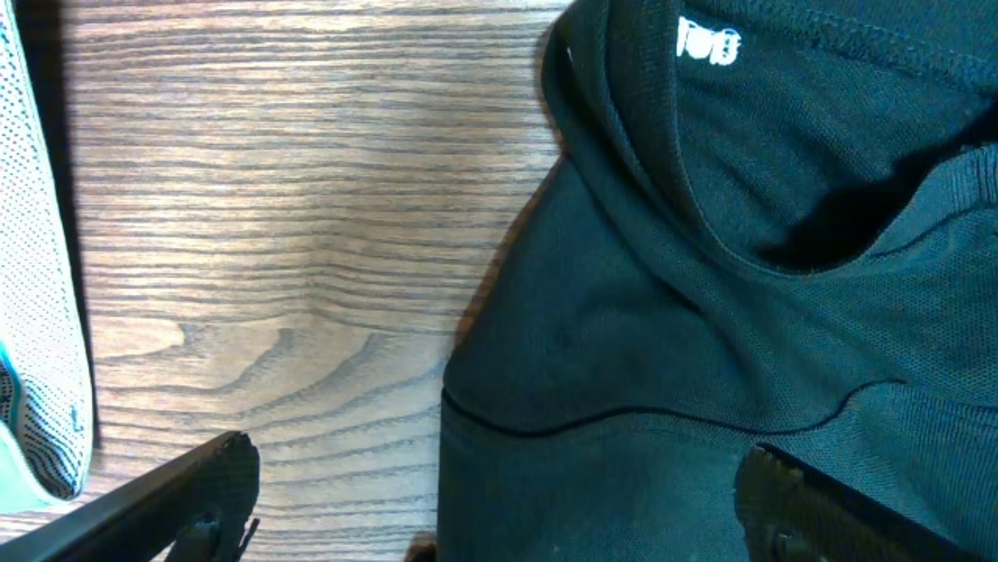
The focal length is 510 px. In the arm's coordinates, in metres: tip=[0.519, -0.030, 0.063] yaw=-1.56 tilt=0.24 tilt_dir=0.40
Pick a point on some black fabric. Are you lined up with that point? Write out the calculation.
Black fabric: pixel (725, 313)
Spot straight below the gripper: (516, 347)
Error right in the image ~ 0.060 m
Error up in the image ~ 0.013 m
Image right, in the arm's axes = (cos(yaw), sin(yaw)) = (cos(-1.56), sin(-1.56)) = (0.011, -1.000)
Image up, in the arm's axes = (-sin(yaw), cos(yaw)) = (1.000, 0.011)
Move = error right * image right + error up * image up = 0.060 * (0.011, -1.000) + 0.013 * (1.000, 0.011) = (0.014, -0.060) m
Goal = tip + move = (0.519, -0.030) + (0.014, -0.060) = (0.533, -0.090) m
Distance to move = sqrt(0.014**2 + (-0.060)**2) = 0.062 m
Lined up (within 0.02 m)? 0.062 >= 0.02, so no
